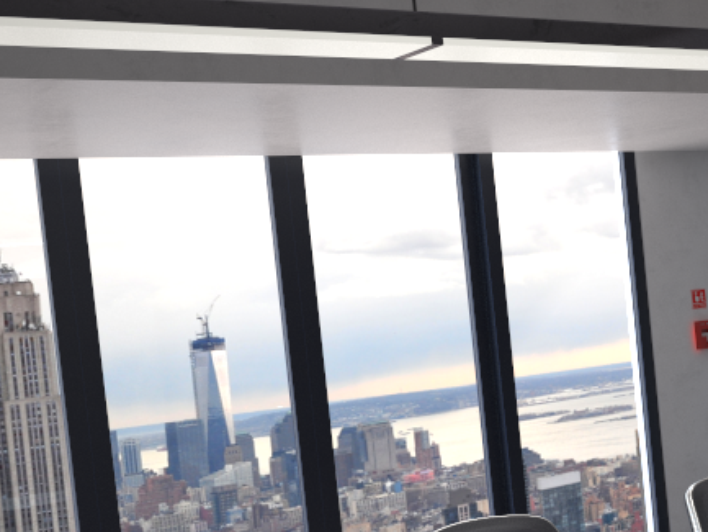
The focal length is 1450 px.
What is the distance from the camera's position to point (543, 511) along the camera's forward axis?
26.0ft

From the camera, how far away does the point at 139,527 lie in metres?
6.76

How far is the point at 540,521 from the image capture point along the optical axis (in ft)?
12.0

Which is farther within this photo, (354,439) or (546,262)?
(546,262)

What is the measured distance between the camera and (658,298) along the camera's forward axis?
845 cm

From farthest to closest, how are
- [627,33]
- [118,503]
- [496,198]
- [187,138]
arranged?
1. [496,198]
2. [118,503]
3. [187,138]
4. [627,33]

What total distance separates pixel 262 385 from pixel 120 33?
3651 mm

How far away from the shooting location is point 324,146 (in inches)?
270

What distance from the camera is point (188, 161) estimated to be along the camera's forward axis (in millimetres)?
7070

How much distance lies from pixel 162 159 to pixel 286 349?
1.09m

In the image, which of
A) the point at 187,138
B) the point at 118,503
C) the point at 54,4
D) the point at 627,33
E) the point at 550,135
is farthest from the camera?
the point at 550,135

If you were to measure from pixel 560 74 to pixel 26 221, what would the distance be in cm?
247

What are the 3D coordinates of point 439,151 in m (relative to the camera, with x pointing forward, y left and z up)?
(7.45, -0.44, 0.58)

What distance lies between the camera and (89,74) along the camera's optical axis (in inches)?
187

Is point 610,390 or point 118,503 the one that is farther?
point 610,390

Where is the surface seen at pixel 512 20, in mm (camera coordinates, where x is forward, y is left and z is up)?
(4303, -467, 717)

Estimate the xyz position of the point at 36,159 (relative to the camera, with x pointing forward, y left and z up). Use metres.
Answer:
(6.67, 1.39, 0.46)

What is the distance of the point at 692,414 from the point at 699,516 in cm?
485

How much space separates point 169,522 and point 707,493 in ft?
11.6

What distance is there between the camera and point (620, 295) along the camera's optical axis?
8340 mm

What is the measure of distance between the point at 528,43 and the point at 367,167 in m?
3.29

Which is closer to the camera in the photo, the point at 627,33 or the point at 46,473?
the point at 627,33

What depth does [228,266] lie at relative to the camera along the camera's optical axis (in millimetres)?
7123
